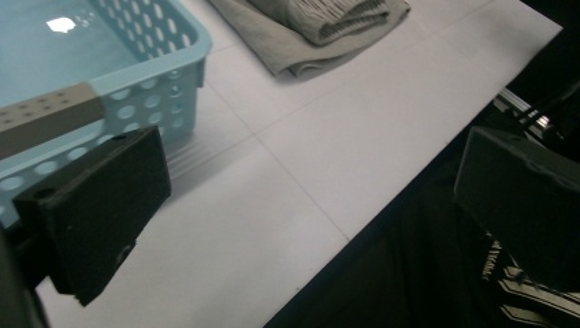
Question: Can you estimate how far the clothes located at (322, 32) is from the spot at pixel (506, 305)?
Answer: roughly 28.9 centimeters

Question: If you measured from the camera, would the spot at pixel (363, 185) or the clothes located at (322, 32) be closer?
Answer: the spot at pixel (363, 185)

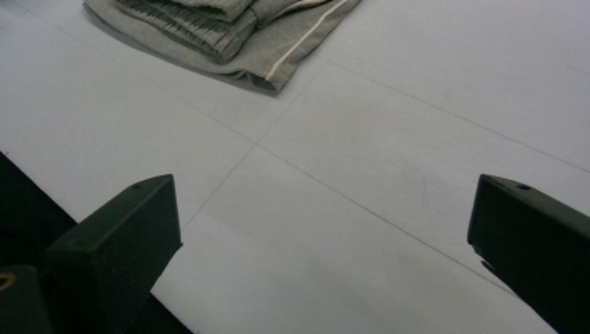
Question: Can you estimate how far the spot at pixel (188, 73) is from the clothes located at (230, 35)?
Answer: roughly 4.8 centimeters

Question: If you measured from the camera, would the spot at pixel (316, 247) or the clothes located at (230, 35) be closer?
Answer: the spot at pixel (316, 247)

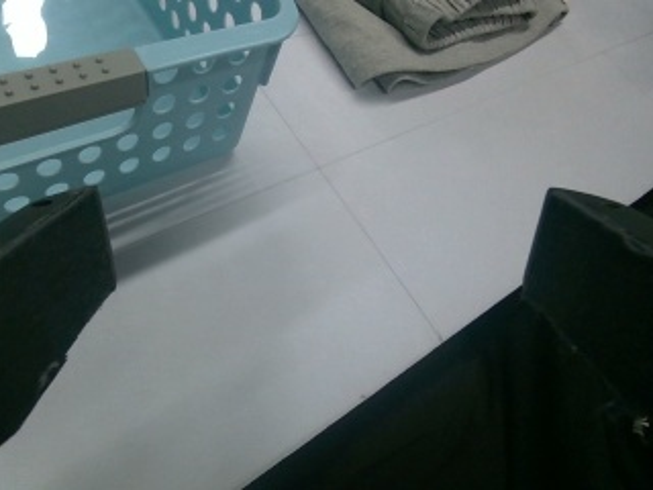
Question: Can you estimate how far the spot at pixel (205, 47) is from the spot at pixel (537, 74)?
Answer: roughly 29.3 centimeters

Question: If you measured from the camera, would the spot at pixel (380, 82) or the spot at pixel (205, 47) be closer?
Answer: the spot at pixel (205, 47)

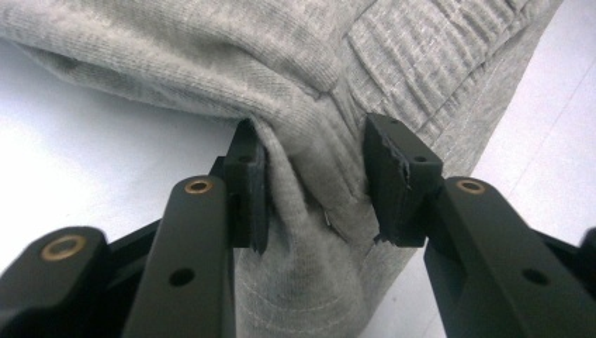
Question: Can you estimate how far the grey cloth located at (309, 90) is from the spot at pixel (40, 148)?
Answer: roughly 8.8 centimeters

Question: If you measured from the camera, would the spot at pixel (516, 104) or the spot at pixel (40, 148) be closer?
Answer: the spot at pixel (40, 148)

